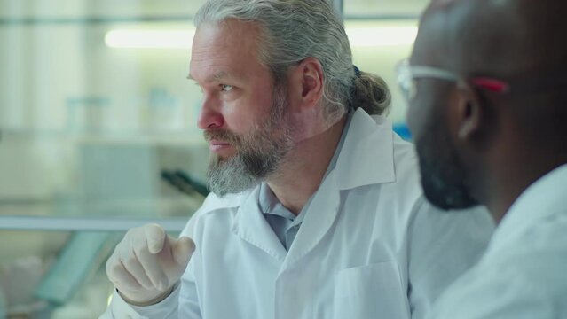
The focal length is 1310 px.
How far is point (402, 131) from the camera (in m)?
2.409
